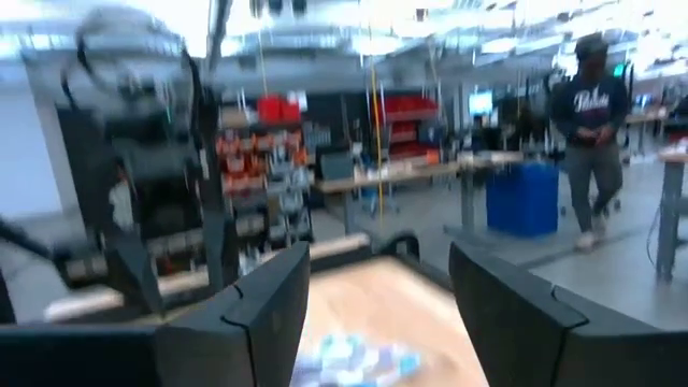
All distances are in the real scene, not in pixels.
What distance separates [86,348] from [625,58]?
20.105 ft

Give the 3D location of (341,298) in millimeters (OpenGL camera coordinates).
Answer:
(-9, -197, -661)

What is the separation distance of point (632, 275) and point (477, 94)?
3.436 m

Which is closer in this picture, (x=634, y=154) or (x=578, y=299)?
(x=578, y=299)

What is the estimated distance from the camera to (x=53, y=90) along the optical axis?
403.7cm

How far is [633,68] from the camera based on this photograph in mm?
4583

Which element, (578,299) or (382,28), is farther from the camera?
(382,28)

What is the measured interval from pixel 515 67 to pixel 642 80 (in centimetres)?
159.1

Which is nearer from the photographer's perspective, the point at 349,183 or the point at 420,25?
the point at 349,183

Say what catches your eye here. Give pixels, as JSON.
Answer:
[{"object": "person", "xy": [587, 118]}]

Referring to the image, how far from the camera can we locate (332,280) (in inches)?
29.06

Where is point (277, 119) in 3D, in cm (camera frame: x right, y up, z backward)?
(-45.1, 49.6, -230.1)

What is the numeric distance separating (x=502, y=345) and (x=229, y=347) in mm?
58

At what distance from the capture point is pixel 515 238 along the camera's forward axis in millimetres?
3239

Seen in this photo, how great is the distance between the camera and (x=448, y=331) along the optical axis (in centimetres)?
52.5

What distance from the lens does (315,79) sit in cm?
495.7

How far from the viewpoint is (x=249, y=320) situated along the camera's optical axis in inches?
2.37

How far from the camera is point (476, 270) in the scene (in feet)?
0.280
